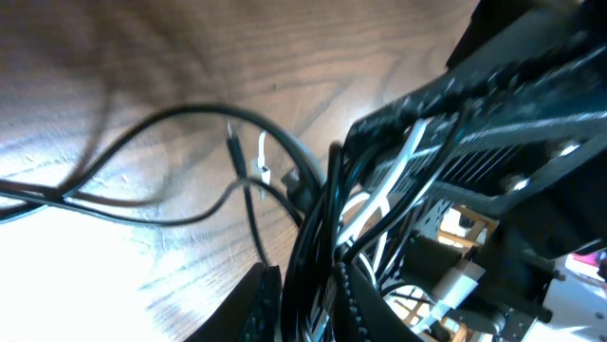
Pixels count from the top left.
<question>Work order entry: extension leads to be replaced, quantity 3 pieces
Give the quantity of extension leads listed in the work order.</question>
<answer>3 pieces</answer>
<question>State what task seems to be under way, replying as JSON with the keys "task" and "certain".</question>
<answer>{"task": "possibly handling or sorting cables", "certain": false}</answer>
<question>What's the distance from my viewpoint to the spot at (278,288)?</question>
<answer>3.4 inches</answer>
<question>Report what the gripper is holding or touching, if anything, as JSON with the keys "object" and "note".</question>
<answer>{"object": null, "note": "Cables run close to the dark parts at the bottom of the view, but it is not clear whether the gripper is holding or touching them."}</answer>
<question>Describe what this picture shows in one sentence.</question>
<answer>A blurry, tilted close-up shows a tangle of black and white cables beside dark equipment on a brown surface, with bright glare at the lower left and colourful clutter in the background at the lower right.</answer>
